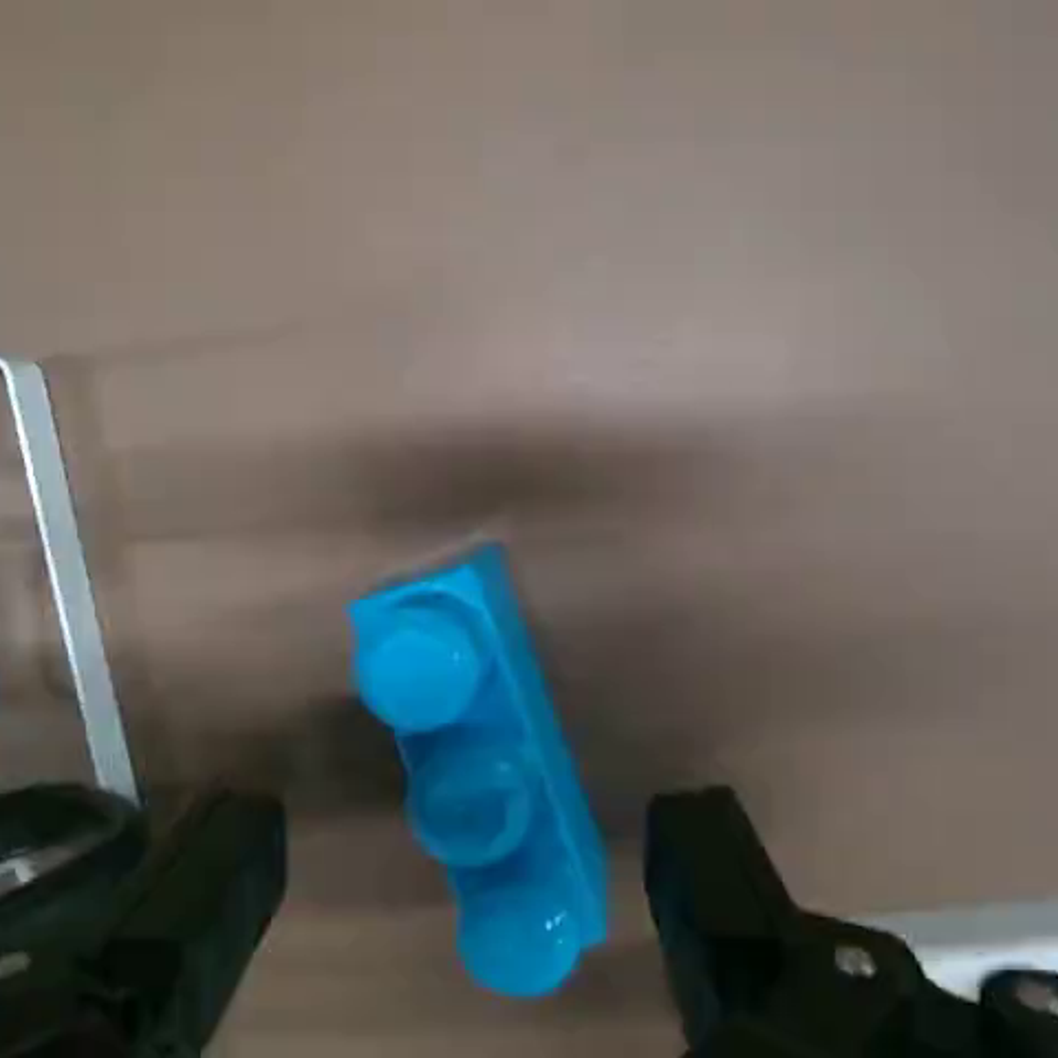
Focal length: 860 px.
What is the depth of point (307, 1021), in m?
0.25
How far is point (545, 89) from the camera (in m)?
0.21
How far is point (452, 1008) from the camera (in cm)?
24.4
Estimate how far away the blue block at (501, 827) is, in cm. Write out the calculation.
Physical size ≈ 9.3 cm
Endpoints: (416, 578), (555, 985)
Size in the image = √((555 - 416)² + (985 - 578)²) = 430 px
Distance from the camera = focal length · physical size / size in the image = 860 · 9.3 / 430 = 18.6 cm
